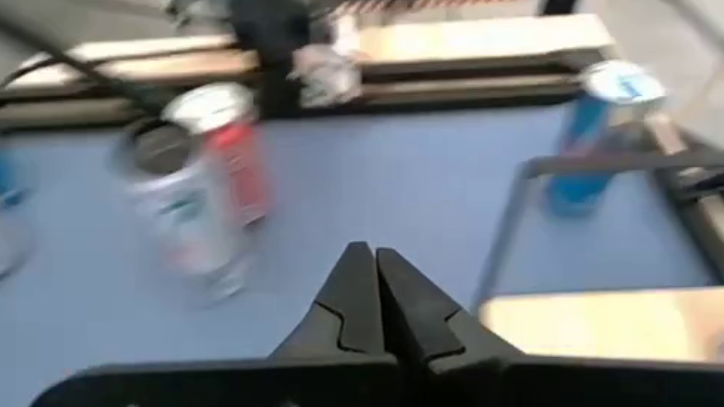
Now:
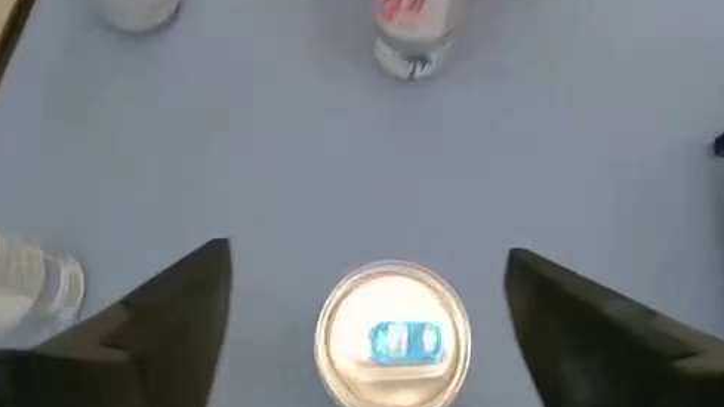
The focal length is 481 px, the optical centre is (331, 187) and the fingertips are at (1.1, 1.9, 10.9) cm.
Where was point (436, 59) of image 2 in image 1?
[235, 280]
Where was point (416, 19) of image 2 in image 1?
[190, 261]
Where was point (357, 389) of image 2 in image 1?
out of view
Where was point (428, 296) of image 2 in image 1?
out of view
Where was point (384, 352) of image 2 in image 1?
out of view
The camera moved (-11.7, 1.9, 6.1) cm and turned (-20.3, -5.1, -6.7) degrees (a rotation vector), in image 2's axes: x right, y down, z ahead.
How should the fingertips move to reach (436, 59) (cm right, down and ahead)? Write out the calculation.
In image 1: (235, 280)
Lens distortion: small
With the camera's turn undone = (235, 280) rotated by (20.3, 5.1, 6.7) degrees = (279, 99)
Shift in x = 279 - 436 = -157 px
Pixels from centre = 279 - 331 = -52 px
Depth = (focal length × move right - pixels from centre × move ahead) / shift = (481 × (-11.7) - (-52) × 6.1) / (-157) = (-5627.7 - (-317.2)) / (-157) = -5310.5 / (-157) = 33.8 cm
Right of the camera = (x - centre x) × depth / focal length = (436 - 331) × 33.8 / 481 = 7.4 cm
Down from the camera = (y - centre y) × depth / focal length = (59 - 187) × 33.8 / 481 = -9.0 cm
Offset = (right, down, depth) - fingertips = (7.4, -9.0, 33.8) - (1.1, 1.9, 10.9) = (6.3, -10.9, 22.9) cm
Between the fingers? no
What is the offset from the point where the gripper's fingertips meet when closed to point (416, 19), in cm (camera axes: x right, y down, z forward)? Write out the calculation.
In image 1: (190, 261)
Lens distortion: small
With the camera's turn undone = (190, 261) rotated by (20.3, 5.1, 6.7) degrees = (237, 75)
Shift in x = 237 - 416 = -179 px
Pixels from centre = 237 - 331 = -94 px
Depth = (focal length × move right - pixels from centre × move ahead) / shift = (481 × (-11.7) - (-94) × 6.1) / (-179) = (-5627.7 - (-573.4)) / (-179) = -5054.3 / (-179) = 28.2 cm
Right of the camera = (x - centre x) × depth / focal length = (416 - 331) × 28.2 / 481 = 5.0 cm
Down from the camera = (y - centre y) × depth / focal length = (19 - 187) × 28.2 / 481 = -9.8 cm
Offset = (right, down, depth) - fingertips = (5.0, -9.8, 28.2) - (1.1, 1.9, 10.9) = (3.9, -11.7, 17.3) cm
Between the fingers? no
